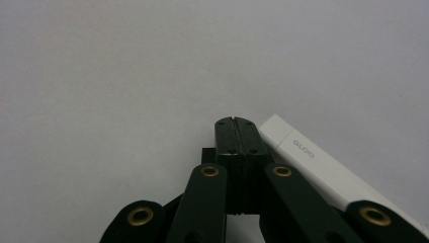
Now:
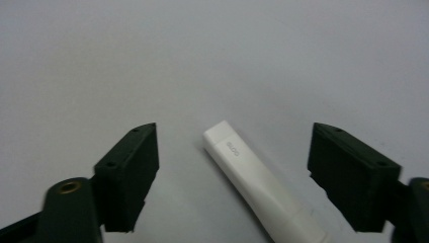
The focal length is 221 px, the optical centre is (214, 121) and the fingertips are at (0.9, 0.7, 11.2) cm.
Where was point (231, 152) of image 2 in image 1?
[303, 153]
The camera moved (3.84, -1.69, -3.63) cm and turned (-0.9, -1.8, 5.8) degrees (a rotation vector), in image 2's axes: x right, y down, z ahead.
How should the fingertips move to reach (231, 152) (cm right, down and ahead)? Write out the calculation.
Same point in image 1: (303, 153)
Lens distortion: small
Corrected for the turn = (303, 153) rotated by (0.9, 1.8, -5.8) degrees = (314, 140)
Parallax in x = 314 - 231 = 83 px
Pixels from centre = 314 - 214 = 100 px
Depth = (focal length * move right - pixels from centre * move ahead) / parallax = (221 * 3.84 - 100 * (-3.63)) / 83 = (848.64 - (-363)) / 83 = 1211.64 / 83 = 14.6 cm
Right of the camera = (x - centre x) * depth / focal length = (231 - 214) * 14.6 / 221 = 1.1 cm
Down from the camera = (y - centre y) * depth / focal length = (152 - 121) * 14.6 / 221 = 2.0 cm
From the fingertips = (right, down, depth) - fingertips = (1.1, 2.0, 14.6) - (0.9, 0.7, 11.2) = (0.2, 1.3, 3.4) cm
Would closing now pinch that exact spot? no
